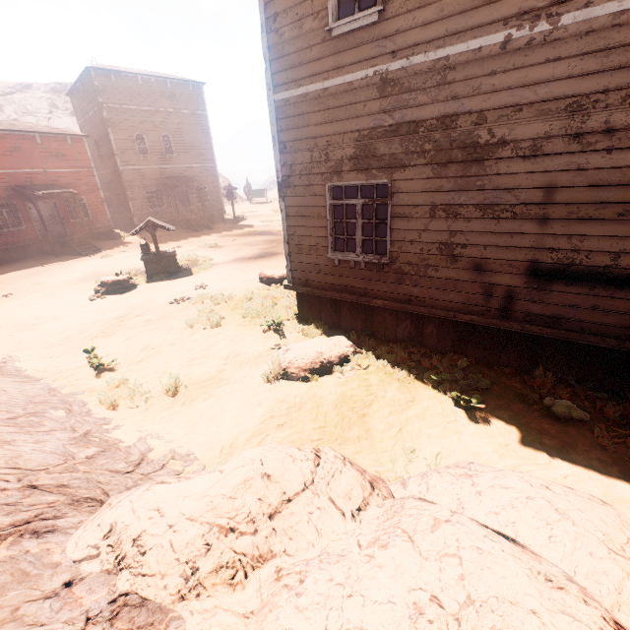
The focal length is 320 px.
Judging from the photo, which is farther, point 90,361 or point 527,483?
point 90,361

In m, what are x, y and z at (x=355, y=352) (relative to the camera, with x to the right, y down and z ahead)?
(0.84, 0.78, 6.52)

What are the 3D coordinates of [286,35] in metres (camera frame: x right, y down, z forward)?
(-0.52, -5.16, 5.82)

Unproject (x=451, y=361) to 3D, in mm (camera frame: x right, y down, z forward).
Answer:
(2636, 904, 6090)

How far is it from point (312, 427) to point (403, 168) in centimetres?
461

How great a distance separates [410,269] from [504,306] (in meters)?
1.72

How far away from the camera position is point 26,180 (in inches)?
748

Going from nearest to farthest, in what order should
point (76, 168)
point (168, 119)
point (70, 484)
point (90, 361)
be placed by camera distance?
1. point (70, 484)
2. point (90, 361)
3. point (76, 168)
4. point (168, 119)

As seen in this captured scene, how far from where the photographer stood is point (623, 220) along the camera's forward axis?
13.6 feet

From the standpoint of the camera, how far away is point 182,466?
407 centimetres

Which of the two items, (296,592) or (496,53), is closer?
(296,592)

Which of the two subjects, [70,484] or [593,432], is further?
[593,432]

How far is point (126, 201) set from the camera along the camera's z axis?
24984 mm

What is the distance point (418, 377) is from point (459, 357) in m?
1.00

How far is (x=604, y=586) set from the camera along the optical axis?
2.07 metres

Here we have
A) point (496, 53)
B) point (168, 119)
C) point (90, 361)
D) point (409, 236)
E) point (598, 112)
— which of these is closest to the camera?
point (598, 112)

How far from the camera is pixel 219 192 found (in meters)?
29.4

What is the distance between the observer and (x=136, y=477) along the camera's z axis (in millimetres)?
3486

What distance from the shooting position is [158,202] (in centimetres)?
2702

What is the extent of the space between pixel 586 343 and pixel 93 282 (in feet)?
54.1

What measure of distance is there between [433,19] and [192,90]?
28098mm

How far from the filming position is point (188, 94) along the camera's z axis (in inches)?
1009

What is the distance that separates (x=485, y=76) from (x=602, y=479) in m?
5.45
